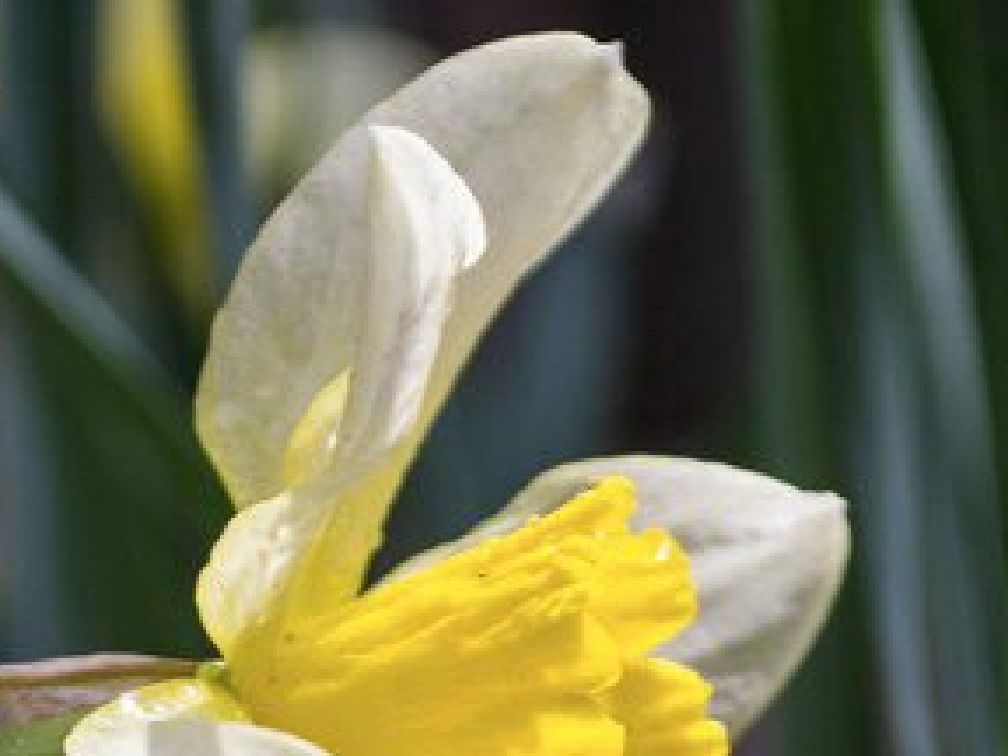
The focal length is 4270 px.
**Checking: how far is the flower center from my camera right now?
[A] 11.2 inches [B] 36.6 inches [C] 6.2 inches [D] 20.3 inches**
[A]

